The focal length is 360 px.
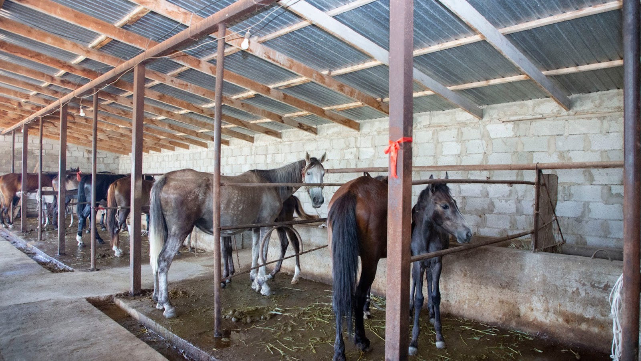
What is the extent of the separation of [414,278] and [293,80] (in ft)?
13.2

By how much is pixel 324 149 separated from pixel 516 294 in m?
5.78

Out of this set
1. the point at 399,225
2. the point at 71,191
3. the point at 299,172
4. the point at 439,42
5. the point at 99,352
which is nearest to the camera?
the point at 399,225

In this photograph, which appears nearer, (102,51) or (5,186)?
(102,51)

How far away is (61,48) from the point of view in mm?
5582

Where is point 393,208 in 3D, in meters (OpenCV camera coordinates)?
(0.40, 0.15, 2.00)

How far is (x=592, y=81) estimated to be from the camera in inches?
189

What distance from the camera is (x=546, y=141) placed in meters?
5.49

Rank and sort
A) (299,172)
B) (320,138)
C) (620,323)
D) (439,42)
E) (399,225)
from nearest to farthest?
(399,225), (620,323), (439,42), (299,172), (320,138)

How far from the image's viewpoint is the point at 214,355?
120 inches

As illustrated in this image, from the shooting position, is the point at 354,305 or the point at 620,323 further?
the point at 354,305

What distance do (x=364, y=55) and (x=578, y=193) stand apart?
367 centimetres

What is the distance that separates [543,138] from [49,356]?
21.2ft

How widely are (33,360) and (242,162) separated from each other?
866cm

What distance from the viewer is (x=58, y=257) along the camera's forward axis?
693cm

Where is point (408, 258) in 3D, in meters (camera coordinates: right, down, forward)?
(0.49, 0.43, 2.00)

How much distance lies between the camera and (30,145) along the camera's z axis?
15.6 m

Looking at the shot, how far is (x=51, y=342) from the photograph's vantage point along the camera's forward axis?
311cm

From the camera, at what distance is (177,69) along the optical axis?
654 centimetres

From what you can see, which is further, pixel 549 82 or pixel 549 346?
pixel 549 82

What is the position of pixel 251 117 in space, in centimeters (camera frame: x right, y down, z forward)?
(-174, -160, 921)

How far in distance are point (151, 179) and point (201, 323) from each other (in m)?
6.00

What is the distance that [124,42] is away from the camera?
535cm
